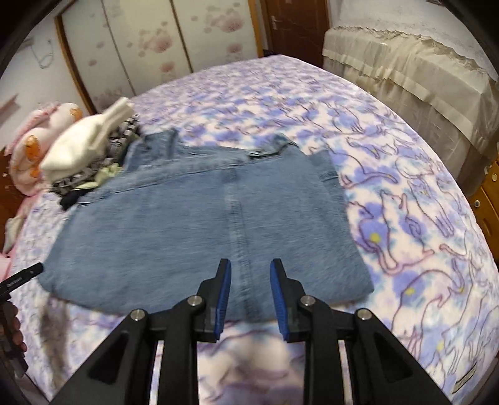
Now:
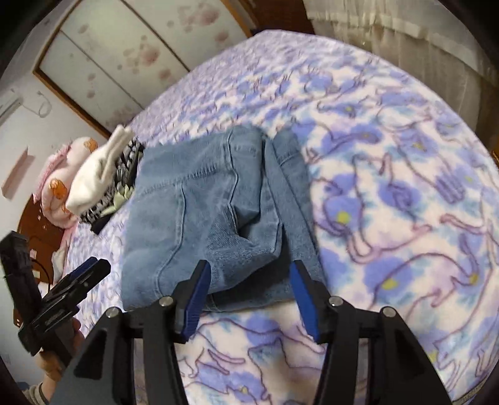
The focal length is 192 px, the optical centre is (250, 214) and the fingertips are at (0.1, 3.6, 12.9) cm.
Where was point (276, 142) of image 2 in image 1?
[317, 161]
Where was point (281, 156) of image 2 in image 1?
[323, 175]
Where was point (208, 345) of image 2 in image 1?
[236, 361]
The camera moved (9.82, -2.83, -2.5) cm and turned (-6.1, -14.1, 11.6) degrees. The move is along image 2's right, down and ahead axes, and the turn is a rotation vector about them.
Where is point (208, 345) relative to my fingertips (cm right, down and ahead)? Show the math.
In image 1: (236, 361)
Lens distortion: too large to triangulate
Estimated depth ≈ 17.7 cm
Right of the camera ≈ -4.7 cm
Down from the camera ≈ 14.9 cm
Offset = (right, down, depth) - fingertips = (-4.7, 14.9, 17.7) - (0.1, 3.6, 12.9) = (-4.8, 11.3, 4.8) cm
Is that point where the fingertips would close? no
